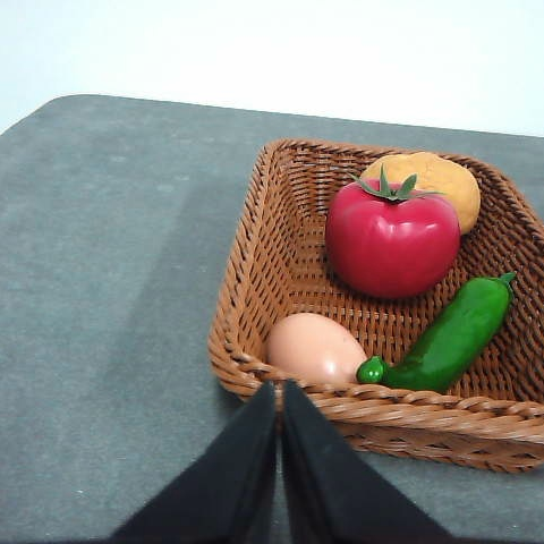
Turn this picture through a full turn: is the green pepper at pixel (x=452, y=333) then on the right or left of it? Format: JSON -> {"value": "right"}
If you flipped this picture across its vertical axis, on which side of the green pepper at pixel (x=452, y=333) would the egg at pixel (x=314, y=349) be: left or right? Format: JSON -> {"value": "right"}
